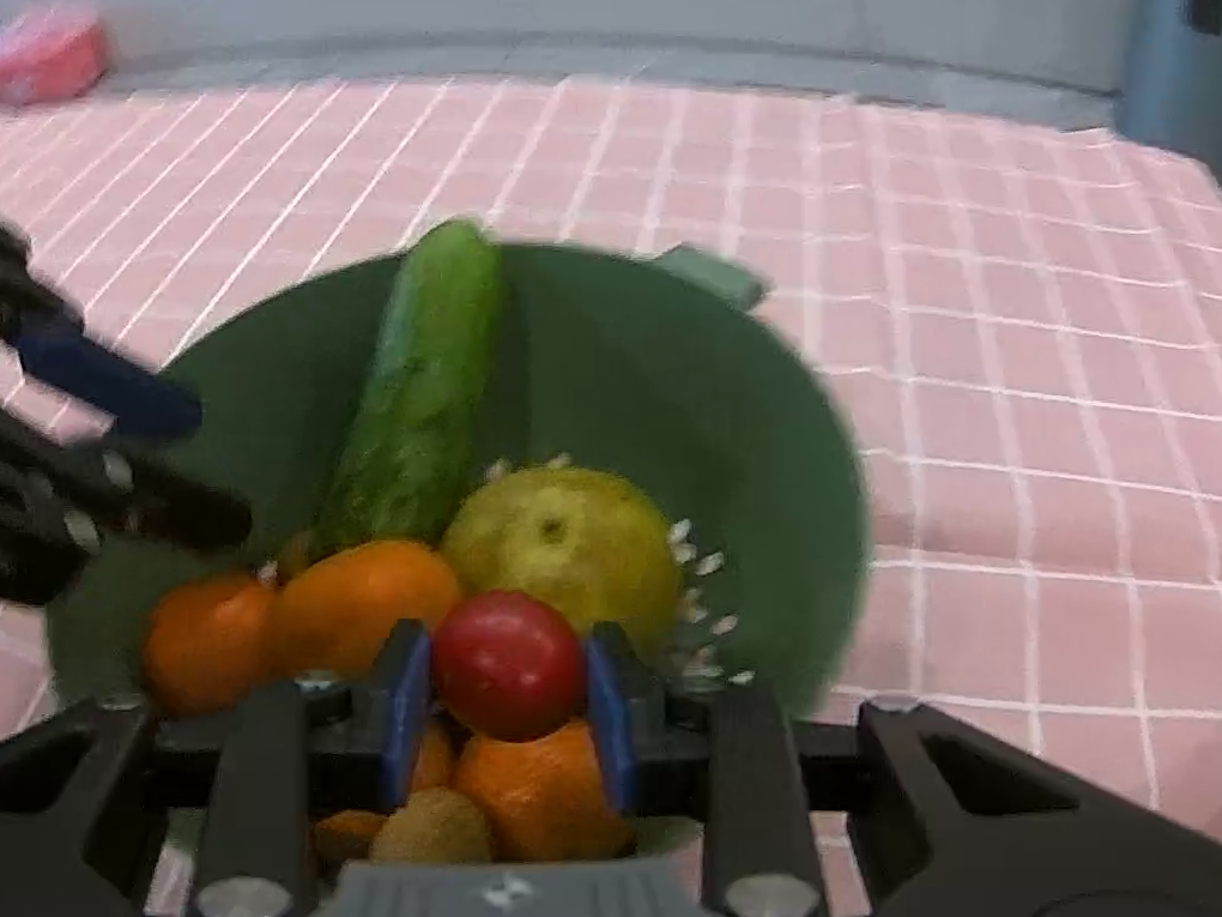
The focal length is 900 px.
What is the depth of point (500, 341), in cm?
27.3
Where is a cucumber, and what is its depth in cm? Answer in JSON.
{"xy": [400, 483], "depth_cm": 22.8}
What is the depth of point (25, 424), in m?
0.151
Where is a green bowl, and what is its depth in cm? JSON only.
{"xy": [640, 370], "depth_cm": 26.2}
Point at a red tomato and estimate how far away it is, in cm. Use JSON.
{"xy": [507, 657], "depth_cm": 14.0}
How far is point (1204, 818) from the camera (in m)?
0.181
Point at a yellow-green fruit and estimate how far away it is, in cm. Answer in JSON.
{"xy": [573, 538], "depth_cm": 20.0}
